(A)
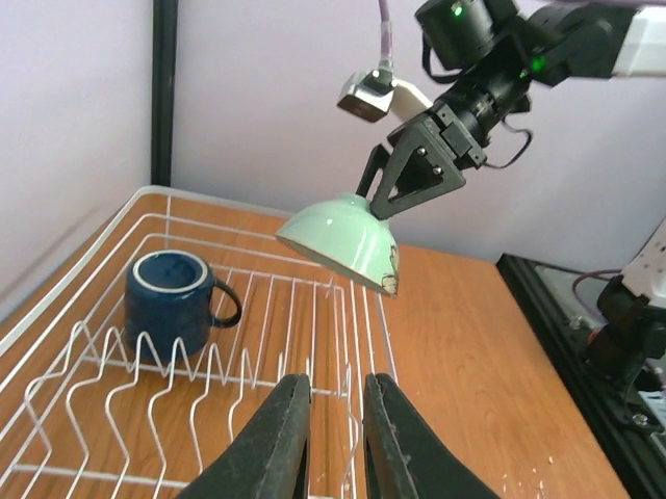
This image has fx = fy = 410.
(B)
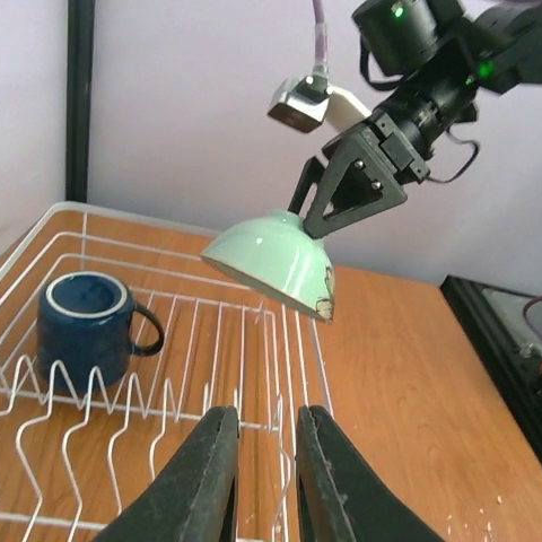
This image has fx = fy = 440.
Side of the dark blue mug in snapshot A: left.
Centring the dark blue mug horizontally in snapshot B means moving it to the right.
